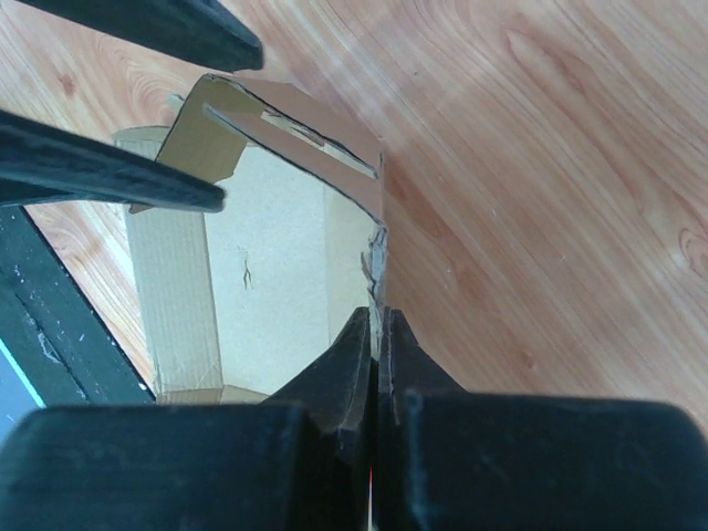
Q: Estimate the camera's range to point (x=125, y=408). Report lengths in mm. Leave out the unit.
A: 35
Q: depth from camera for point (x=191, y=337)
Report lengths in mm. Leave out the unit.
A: 344
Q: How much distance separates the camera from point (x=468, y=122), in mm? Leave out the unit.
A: 241
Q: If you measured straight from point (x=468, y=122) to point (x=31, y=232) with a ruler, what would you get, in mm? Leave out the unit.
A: 372
